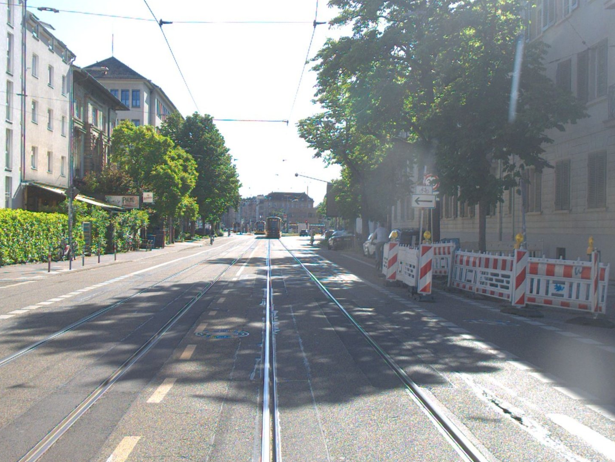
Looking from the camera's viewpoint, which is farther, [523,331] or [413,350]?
[523,331]

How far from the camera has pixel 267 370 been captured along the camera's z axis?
761cm

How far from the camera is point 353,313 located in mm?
12749

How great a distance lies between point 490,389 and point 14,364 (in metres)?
5.18

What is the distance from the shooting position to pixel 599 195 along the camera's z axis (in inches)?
872

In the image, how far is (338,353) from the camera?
8.54 meters

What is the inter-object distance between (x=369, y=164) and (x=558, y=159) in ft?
62.3

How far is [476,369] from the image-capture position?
782cm

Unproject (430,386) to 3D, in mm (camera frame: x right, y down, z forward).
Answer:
(1226, 1478, 6927)

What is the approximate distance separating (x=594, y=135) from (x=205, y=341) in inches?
692

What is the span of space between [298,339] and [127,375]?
296 centimetres

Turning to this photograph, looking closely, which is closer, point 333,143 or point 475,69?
point 475,69

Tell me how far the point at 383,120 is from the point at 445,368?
735 inches

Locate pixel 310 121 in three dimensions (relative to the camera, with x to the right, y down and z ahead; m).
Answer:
(0.17, -6.62, 43.64)

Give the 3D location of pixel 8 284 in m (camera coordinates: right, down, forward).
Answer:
(-8.30, 1.43, 18.93)

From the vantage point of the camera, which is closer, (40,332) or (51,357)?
(51,357)

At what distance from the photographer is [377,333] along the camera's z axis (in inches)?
404

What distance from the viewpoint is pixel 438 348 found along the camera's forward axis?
9.21 m

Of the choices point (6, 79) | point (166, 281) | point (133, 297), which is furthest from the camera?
point (6, 79)

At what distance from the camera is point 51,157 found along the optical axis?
4842 centimetres

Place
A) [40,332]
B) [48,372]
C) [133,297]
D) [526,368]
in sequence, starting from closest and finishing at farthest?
[48,372]
[526,368]
[40,332]
[133,297]

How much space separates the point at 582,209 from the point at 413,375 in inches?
713

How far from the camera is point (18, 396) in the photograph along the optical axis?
6.21 meters
